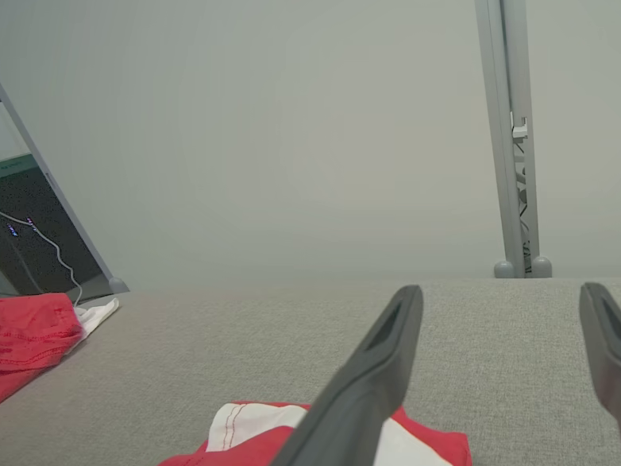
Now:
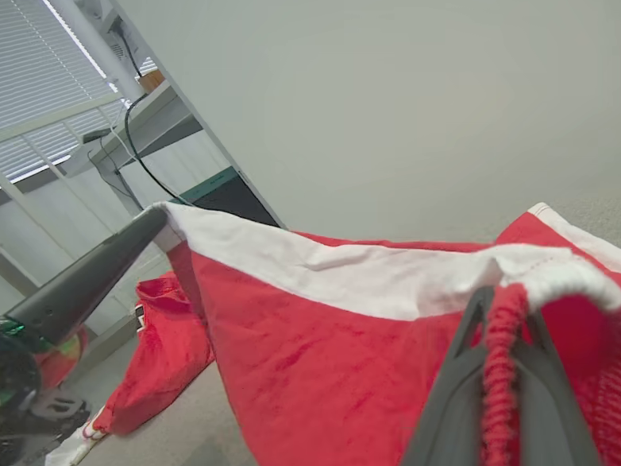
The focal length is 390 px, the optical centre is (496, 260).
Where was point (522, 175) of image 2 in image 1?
[382, 244]
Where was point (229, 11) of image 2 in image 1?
[85, 7]
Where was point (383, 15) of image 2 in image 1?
[267, 67]
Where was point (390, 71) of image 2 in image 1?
[262, 118]
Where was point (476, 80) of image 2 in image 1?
[351, 151]
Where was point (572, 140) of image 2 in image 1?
[433, 224]
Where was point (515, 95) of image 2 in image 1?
[387, 174]
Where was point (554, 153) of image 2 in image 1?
[416, 231]
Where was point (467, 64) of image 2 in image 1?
[345, 135]
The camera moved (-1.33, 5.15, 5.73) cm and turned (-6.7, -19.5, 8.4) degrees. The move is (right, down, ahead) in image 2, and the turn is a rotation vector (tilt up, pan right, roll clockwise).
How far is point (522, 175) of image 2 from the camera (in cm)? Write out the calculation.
Match in image 1: (382, 244)
Lens distortion: small
Without the rotation = (382, 244) rotated by (6.7, 19.5, -8.4) degrees = (513, 206)
Parallax in y = 206 - 175 = 31 px
Pixels from centre = 206 - 260 = -54 px
Depth = (focal length * move down - pixels from centre * move ahead) / parallax = (390 * 5.15 - (-54) * 5.73) / 31 = (2008.5 - (-309.42)) / 31 = 2317.92 / 31 = 74.8 cm
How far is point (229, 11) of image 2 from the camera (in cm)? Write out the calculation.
Match in image 1: (85, 7)
Lens distortion: too large to triangulate
Depth: about 74.8 cm
